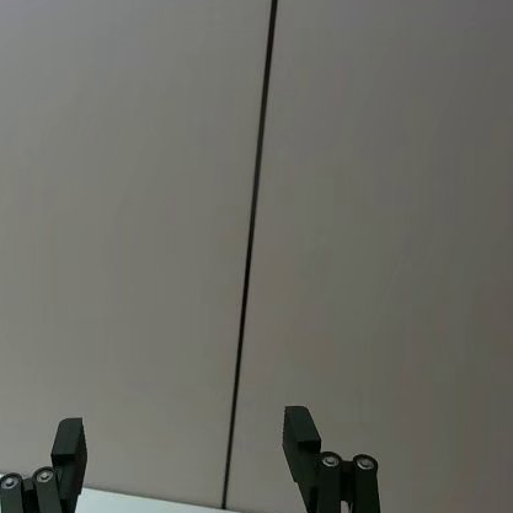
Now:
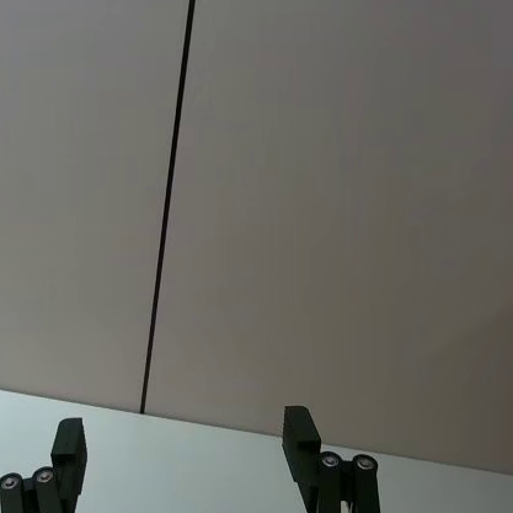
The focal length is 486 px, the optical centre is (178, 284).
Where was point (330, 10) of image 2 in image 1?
[429, 113]
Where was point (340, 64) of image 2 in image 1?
[443, 164]
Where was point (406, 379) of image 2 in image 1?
out of view
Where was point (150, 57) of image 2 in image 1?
[245, 172]
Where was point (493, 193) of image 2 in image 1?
out of view
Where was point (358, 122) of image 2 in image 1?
[468, 219]
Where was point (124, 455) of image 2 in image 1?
out of view
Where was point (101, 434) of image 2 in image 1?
out of view
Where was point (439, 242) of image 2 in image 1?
out of view
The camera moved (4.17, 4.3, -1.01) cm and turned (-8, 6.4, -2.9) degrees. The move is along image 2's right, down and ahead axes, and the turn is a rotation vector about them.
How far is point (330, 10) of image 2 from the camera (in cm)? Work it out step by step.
Same point in image 1: (429, 113)
Lens distortion: small
With the camera's turn undone = (429, 113) rotated by (8, -6.4, 2.9) degrees = (386, 56)
Parallax in x = 386 - 330 = 56 px
Pixels from centre = 386 - 178 = 208 px
Depth = (focal length × move right - pixels from centre × move ahead) / parallax = (486 × 4.17 - 208 × (-1.01)) / 56 = (2026.62 - (-210.08)) / 56 = 2236.7 / 56 = 39.9 cm
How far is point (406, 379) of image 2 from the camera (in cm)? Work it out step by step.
Same point in image 1: out of view, so can't triangulate
Estimated depth ≈ 52.4 cm
